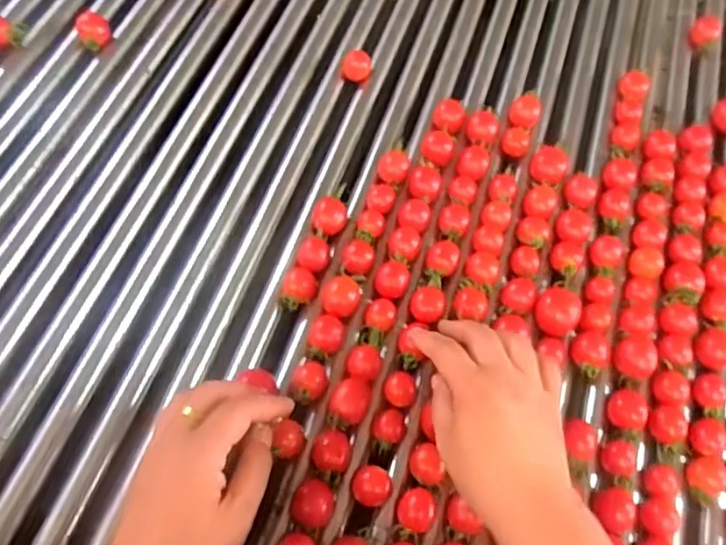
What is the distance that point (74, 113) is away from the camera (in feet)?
1.771

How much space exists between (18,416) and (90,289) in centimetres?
9.8

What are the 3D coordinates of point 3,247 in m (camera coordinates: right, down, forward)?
(-0.262, -0.018, 0.481)

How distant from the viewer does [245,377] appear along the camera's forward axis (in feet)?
1.418

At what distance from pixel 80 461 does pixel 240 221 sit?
0.676 feet

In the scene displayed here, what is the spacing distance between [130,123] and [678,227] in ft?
1.537

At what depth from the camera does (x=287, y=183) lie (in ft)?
1.756

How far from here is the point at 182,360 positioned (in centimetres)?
45.7

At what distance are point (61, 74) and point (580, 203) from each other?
0.449 meters

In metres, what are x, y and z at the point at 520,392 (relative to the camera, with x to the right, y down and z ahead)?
(0.094, 0.072, 0.381)

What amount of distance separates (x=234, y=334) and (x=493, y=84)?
33.8cm

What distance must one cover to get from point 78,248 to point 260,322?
0.484 feet

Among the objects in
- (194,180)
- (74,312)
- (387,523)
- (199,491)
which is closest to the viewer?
(199,491)

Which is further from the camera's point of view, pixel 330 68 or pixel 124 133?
pixel 330 68

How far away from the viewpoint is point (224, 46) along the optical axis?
59.6 cm

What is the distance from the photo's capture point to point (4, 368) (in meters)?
0.440

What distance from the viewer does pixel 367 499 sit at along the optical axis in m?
0.412

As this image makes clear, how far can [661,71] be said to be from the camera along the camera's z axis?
0.642m

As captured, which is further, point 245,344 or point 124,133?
point 124,133

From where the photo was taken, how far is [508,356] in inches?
15.82

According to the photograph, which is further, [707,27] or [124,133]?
[707,27]

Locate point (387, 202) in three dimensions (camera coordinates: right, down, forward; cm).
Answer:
(2.0, -5.6, 51.7)

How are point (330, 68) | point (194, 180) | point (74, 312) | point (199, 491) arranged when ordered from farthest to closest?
point (330, 68) → point (194, 180) → point (74, 312) → point (199, 491)
